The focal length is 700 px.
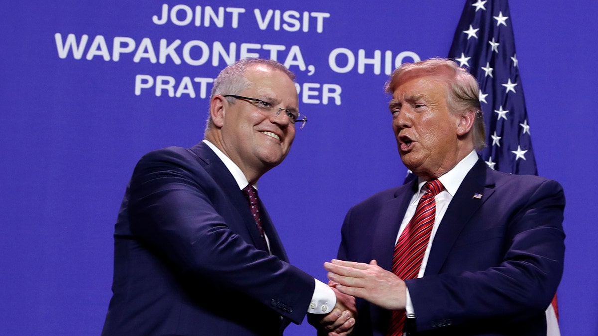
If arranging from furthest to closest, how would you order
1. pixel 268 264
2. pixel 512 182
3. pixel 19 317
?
1. pixel 19 317
2. pixel 512 182
3. pixel 268 264

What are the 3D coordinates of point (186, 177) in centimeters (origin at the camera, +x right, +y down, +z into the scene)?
(-37, 3, 233)

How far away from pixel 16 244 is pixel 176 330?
6.86 feet

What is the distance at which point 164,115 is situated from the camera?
13.4ft

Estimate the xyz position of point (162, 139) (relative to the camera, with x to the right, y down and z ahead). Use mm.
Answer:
(-789, -167, 4066)

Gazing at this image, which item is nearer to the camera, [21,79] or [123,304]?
[123,304]

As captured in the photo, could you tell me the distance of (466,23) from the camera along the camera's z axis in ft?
13.7

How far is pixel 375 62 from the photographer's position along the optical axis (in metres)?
4.18

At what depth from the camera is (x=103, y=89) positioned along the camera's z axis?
4090 mm

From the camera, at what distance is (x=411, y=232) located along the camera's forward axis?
2.61 meters

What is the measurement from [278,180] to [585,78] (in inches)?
76.8

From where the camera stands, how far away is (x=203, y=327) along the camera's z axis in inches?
87.4

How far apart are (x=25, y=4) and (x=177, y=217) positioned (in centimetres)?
261

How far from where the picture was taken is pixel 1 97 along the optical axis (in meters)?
4.05

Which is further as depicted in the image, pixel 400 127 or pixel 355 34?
pixel 355 34

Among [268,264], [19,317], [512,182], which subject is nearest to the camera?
[268,264]

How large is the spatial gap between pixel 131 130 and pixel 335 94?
1205mm

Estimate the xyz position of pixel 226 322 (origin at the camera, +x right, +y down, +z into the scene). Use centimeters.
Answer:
(-23, 50, 226)

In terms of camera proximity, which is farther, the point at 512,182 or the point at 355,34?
the point at 355,34

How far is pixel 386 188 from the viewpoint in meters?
4.07

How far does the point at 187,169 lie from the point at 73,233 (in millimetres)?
1855

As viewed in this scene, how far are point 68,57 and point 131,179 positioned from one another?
6.50 feet

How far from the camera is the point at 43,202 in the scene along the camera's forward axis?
396 centimetres
